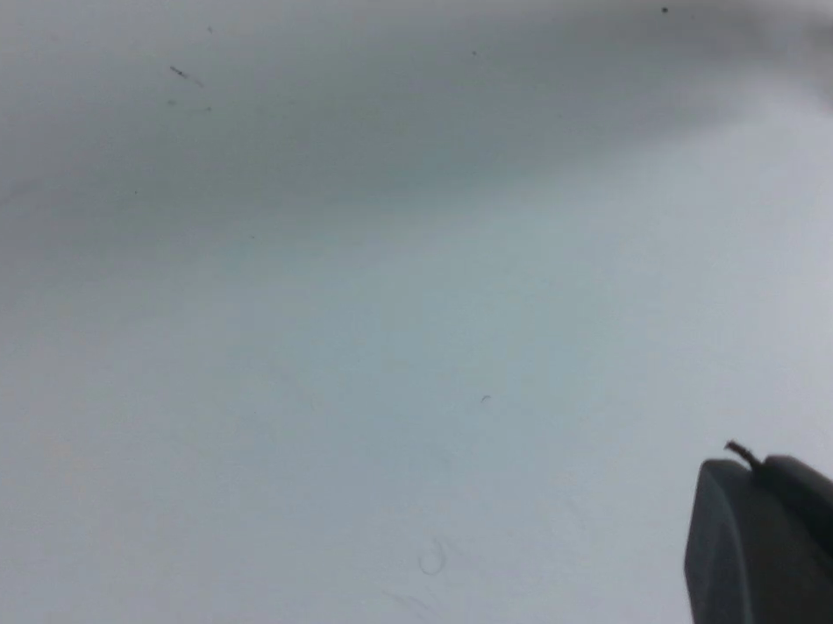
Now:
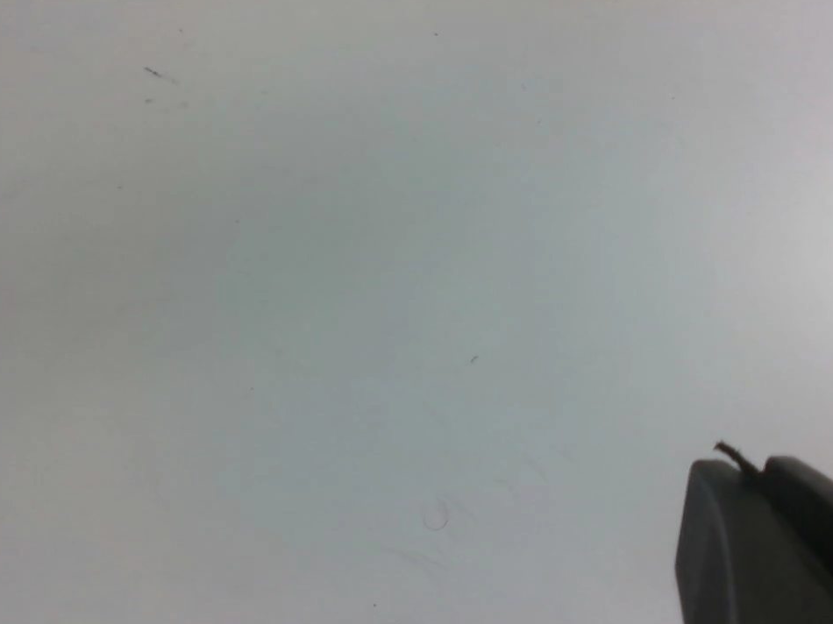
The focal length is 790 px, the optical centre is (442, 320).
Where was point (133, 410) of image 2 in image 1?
[130, 425]
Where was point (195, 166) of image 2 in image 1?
[214, 174]
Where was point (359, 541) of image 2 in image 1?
[351, 579]
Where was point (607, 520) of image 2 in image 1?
[606, 576]
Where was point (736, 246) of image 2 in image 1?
[763, 301]
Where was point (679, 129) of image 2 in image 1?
[716, 173]
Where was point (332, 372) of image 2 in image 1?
[337, 401]
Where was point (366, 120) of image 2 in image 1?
[394, 139]
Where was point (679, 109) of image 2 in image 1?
[716, 153]
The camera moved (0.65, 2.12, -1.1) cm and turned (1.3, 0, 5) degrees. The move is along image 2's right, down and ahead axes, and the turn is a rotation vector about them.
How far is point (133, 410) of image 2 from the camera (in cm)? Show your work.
In image 1: (130, 425)
Lens distortion: small
Corrected for the turn = (130, 425) rotated by (-1.3, 0, -5) degrees = (140, 470)
Parallax in y = 470 - 410 = 60 px
Pixels from centre = 470 - 320 = 150 px
Depth = (focal length * move down - pixels from centre * move ahead) / parallax = (790 * 2.12 - 150 * (-1.1)) / 60 = (1674.8 - (-165)) / 60 = 1839.8 / 60 = 30.7 cm
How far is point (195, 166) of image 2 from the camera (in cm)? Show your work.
In image 1: (214, 174)
Lens distortion: small
Corrected for the turn = (214, 174) rotated by (-1.3, 0, -5) degrees = (204, 213)
Parallax in y = 213 - 166 = 47 px
Pixels from centre = 213 - 320 = -107 px
Depth = (focal length * move down - pixels from centre * move ahead) / parallax = (790 * 2.12 - (-107) * (-1.1)) / 47 = (1674.8 - 117.7) / 47 = 1557.1 / 47 = 33.1 cm
